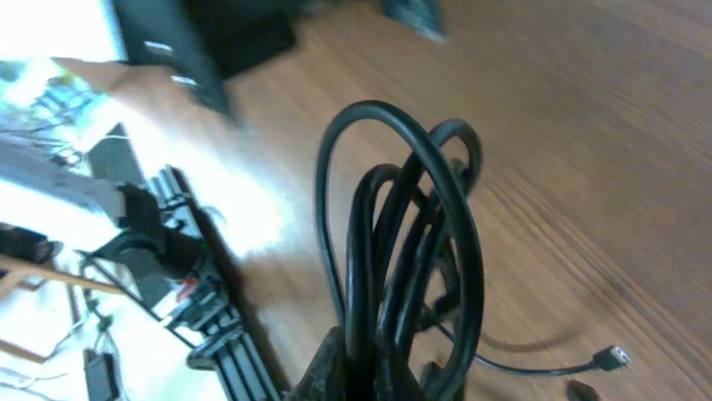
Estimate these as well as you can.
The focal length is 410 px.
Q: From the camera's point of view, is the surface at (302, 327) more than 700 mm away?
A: no
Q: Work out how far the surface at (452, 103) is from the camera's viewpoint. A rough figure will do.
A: I'd estimate 532 mm.
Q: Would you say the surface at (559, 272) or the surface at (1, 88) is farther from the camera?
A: The surface at (1, 88) is more distant.
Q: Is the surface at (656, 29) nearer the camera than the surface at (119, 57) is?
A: no
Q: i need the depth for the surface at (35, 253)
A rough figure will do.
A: Depth: 1648 mm.
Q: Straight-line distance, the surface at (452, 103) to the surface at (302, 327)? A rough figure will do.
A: Around 343 mm.
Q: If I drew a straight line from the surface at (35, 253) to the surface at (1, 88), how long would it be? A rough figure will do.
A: Best guess: 1119 mm.
